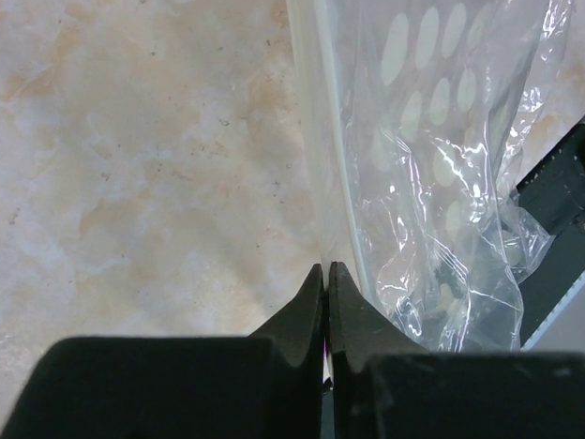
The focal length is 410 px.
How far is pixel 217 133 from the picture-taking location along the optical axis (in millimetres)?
236

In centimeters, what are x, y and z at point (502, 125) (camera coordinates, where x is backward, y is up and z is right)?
(-30.6, 7.5, 16.7)

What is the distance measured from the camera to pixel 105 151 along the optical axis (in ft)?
0.72

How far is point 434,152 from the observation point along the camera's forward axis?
0.29 m

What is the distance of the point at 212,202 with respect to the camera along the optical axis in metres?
0.24

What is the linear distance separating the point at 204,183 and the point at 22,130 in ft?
0.29

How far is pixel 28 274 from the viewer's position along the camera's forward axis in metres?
0.21

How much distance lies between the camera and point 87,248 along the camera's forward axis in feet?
0.73

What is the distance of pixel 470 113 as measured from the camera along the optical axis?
0.963 ft

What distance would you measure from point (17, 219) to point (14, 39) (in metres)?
0.09

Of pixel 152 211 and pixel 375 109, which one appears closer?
pixel 152 211

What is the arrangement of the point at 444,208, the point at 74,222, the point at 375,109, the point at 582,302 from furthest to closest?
the point at 582,302 > the point at 444,208 > the point at 375,109 > the point at 74,222

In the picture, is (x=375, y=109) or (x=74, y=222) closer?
(x=74, y=222)

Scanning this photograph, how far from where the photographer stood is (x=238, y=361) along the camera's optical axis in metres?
0.03

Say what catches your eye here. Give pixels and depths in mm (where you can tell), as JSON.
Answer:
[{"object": "bag", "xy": [432, 135], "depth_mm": 287}, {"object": "whitish zipper", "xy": [337, 116]}]

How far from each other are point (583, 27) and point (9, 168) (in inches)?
16.82

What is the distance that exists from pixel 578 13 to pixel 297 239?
31.1 centimetres

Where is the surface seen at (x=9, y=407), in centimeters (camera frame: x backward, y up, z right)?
(-22.0, -9.7, -14.4)
